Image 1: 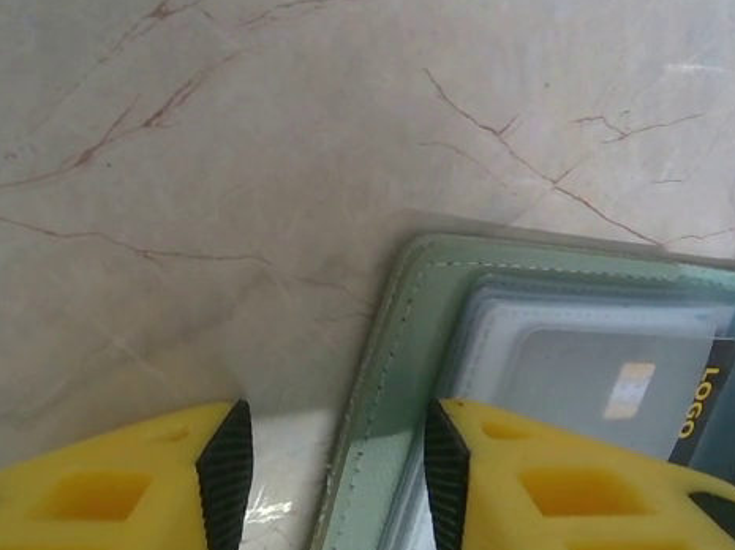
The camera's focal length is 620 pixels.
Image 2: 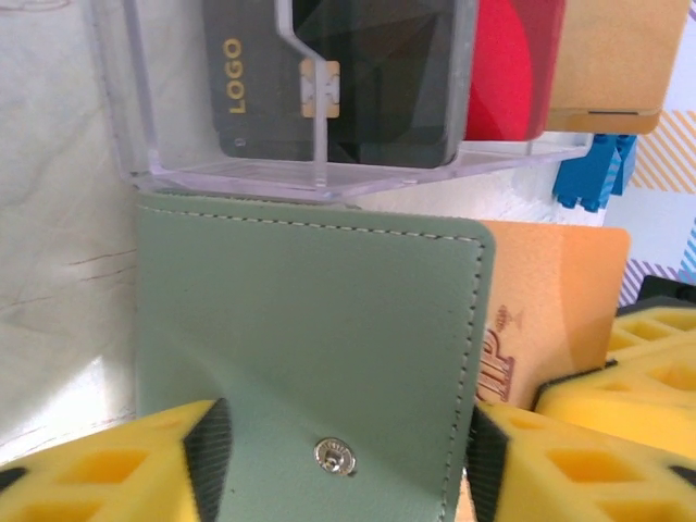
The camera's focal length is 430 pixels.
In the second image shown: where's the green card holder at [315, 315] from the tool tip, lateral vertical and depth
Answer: Left 6 millimeters, up 28 millimeters and forward 0 millimeters
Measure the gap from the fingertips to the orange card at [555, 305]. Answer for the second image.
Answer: 52 millimeters
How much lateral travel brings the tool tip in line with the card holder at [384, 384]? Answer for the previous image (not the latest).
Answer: Right 8 millimeters
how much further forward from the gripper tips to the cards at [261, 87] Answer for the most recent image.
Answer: 32 millimeters
